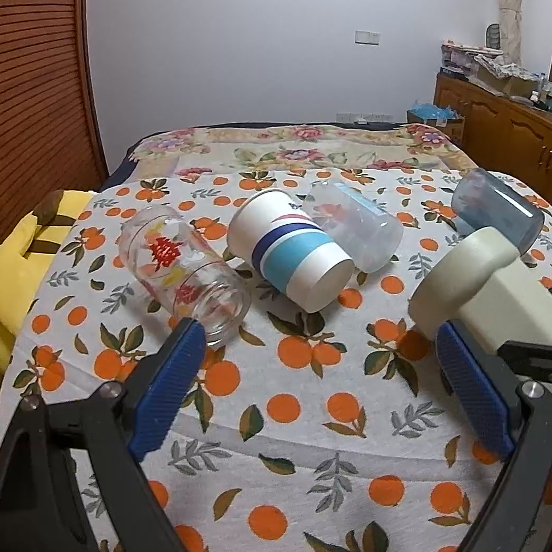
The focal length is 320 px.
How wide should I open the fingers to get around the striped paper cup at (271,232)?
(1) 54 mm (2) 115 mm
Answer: 1
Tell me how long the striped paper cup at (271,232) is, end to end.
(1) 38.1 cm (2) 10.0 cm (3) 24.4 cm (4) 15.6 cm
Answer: 2
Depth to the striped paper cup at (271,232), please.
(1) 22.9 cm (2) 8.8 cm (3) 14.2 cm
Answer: 1
